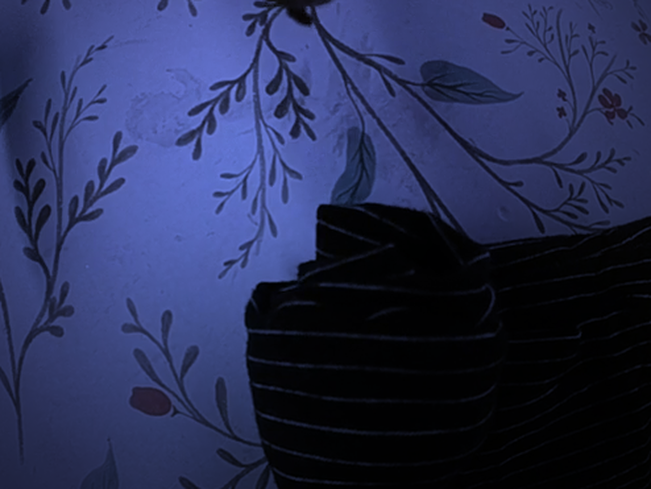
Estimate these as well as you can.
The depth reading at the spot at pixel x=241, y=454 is 9.9 cm.
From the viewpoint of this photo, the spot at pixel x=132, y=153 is 10.7 cm away.
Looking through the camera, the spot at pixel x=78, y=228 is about 10.3 cm away.
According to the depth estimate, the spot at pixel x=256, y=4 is 11.7 cm from the camera.
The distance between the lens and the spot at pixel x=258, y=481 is 9.8 cm.
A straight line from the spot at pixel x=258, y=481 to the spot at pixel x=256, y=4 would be 12.9 cm long.
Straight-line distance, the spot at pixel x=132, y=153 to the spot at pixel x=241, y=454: 8.0 cm.
